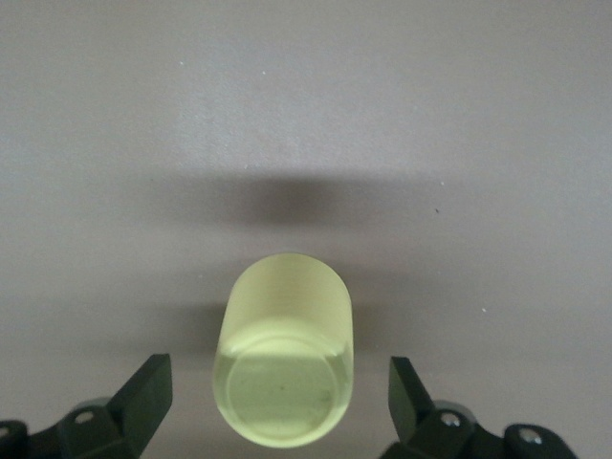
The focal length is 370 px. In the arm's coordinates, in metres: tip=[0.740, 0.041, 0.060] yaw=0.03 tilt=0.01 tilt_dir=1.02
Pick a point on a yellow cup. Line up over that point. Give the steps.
Yellow cup: at (284, 359)
Going straight down, the gripper lands at: (284, 365)
Gap right in the picture ≈ 0.001 m
Gap up in the picture ≈ 0.013 m
Picture right, in the arm's axes = (cos(yaw), sin(yaw)) = (cos(0.03), sin(0.03)) = (1.000, 0.030)
Picture up, in the arm's axes = (-sin(yaw), cos(yaw)) = (-0.030, 1.000)
Move = gap right × picture right + gap up × picture up = 0.001 × (1.000, 0.030) + 0.013 × (-0.030, 1.000) = (0.001, 0.013) m
New position = tip + move = (0.740, 0.041) + (0.001, 0.013) = (0.741, 0.054) m
Length of the move = √(0.001² + 0.013²) = 0.013 m
Lined up before moving (within 0.02 m)? 0.013 < 0.02, so yes
